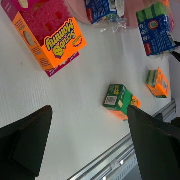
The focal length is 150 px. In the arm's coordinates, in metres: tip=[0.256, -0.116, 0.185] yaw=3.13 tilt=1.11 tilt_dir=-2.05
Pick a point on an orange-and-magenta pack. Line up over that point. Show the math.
Orange-and-magenta pack: at (47, 37)
Going straight down, the gripper lands at: (28, 104)
Gap right in the picture ≈ 0.013 m
Gap up in the picture ≈ 0.119 m
Picture right, in the arm's axes = (cos(yaw), sin(yaw)) = (cos(3.13), sin(3.13)) = (-1.000, 0.012)
Picture up, in the arm's axes = (-sin(yaw), cos(yaw)) = (-0.012, -1.000)
Move = gap right × picture right + gap up × picture up = 0.013 × (-1.000, 0.012) + 0.119 × (-0.012, -1.000) = (-0.014, -0.119) m
New position = tip + move = (0.256, -0.116) + (-0.014, -0.119) = (0.242, -0.235) m
Distance to move = √((-0.014)² + (-0.119)²) = 0.120 m
Lined up already (within 0.02 m)? 0.120 ≥ 0.02, so no
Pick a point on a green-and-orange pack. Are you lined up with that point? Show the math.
Green-and-orange pack: at (120, 101)
Going straight down, the gripper lands at: (28, 104)
Gap right in the picture ≈ 0.226 m
Gap up in the picture ≈ 0.003 m
Picture right, in the arm's axes = (cos(yaw), sin(yaw)) = (cos(3.13), sin(3.13)) = (-1.000, 0.012)
Picture up, in the arm's axes = (-sin(yaw), cos(yaw)) = (-0.012, -1.000)
Move = gap right × picture right + gap up × picture up = 0.226 × (-1.000, 0.012) + 0.003 × (-0.012, -1.000) = (-0.226, 0.000) m
New position = tip + move = (0.256, -0.116) + (-0.226, 0.000) = (0.030, -0.116) m
Distance to move = √((-0.226)² + 0.000²) = 0.226 m
Lined up (within 0.02 m)? 0.226 ≥ 0.02, so no
